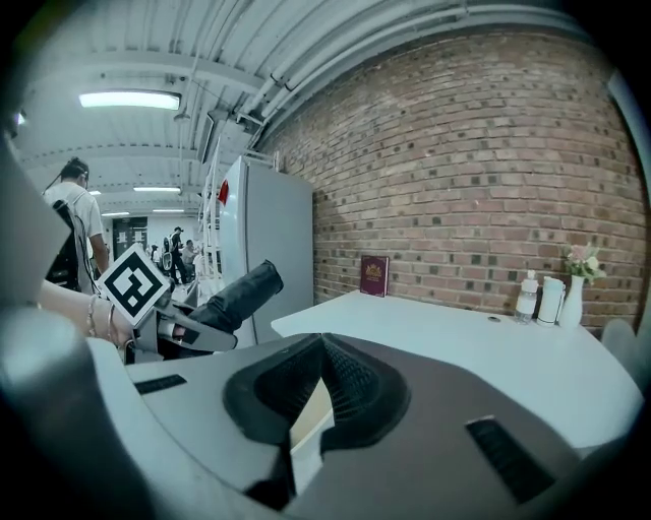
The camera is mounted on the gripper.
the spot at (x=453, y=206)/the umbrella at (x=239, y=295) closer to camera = the umbrella at (x=239, y=295)
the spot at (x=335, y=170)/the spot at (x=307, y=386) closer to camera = the spot at (x=307, y=386)
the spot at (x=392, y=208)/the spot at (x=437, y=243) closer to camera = the spot at (x=437, y=243)
